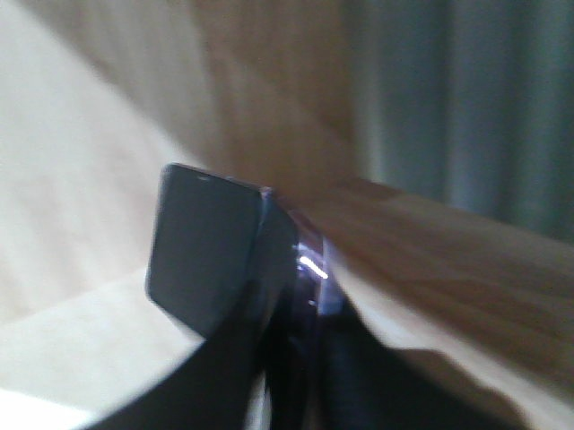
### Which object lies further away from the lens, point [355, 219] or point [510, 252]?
point [355, 219]

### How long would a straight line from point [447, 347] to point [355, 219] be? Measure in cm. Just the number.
12.8

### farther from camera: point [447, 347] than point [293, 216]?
Yes

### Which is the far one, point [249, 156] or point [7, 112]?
point [249, 156]

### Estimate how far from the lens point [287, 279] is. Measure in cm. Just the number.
10.6

